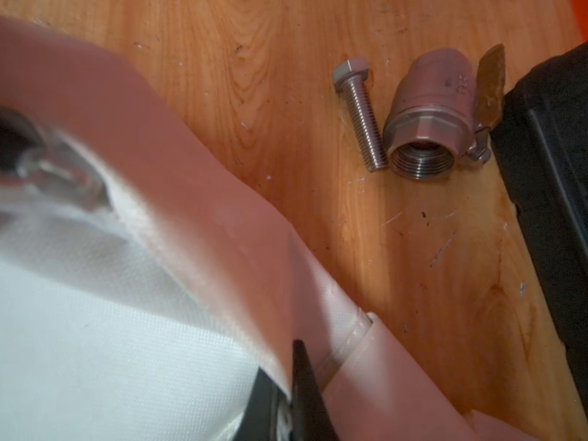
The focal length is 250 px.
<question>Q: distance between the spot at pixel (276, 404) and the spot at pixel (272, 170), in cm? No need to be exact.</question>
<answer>roughly 11 cm</answer>
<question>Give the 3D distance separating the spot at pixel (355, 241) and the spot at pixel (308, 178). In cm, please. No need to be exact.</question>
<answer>roughly 5 cm</answer>
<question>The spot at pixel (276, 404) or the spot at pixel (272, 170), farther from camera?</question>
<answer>the spot at pixel (272, 170)</answer>
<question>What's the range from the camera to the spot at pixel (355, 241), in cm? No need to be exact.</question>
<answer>roughly 15 cm</answer>
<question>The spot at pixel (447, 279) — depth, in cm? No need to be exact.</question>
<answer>roughly 16 cm</answer>
